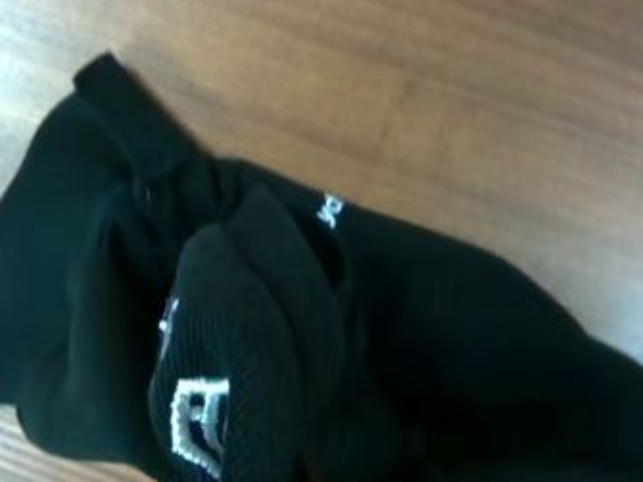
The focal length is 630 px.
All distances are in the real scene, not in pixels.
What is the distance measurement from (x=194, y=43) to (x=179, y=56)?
1.1cm

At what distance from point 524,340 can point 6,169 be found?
0.995 ft

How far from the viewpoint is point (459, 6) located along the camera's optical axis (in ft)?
1.152

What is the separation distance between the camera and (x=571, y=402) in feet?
1.246

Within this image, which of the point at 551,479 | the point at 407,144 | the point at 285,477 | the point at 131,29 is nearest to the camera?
the point at 285,477

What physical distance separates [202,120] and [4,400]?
0.622ft

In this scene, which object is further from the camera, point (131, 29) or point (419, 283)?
point (419, 283)

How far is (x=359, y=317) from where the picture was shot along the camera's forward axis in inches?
13.82

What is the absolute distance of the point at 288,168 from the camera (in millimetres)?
345

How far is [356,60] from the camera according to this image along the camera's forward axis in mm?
345

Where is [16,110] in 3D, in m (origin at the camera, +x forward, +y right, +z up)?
(0.315, -0.163, 0.070)

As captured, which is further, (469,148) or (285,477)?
(469,148)

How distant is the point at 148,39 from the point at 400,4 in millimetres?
139

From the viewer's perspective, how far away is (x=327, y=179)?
350mm

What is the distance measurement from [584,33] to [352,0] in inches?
5.28

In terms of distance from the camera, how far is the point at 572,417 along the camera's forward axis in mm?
382

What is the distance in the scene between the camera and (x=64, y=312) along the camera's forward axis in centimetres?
32.2

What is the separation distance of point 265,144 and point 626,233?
0.717ft

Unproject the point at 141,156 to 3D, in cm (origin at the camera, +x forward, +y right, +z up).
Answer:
(31.8, -9.5, 4.4)

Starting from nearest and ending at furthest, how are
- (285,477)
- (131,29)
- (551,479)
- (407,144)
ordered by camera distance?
(285,477) → (131,29) → (407,144) → (551,479)

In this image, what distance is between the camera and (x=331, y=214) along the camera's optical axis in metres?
0.348

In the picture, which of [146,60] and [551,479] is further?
[551,479]

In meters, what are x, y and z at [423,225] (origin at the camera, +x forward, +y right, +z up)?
(0.363, 0.056, 0.009)
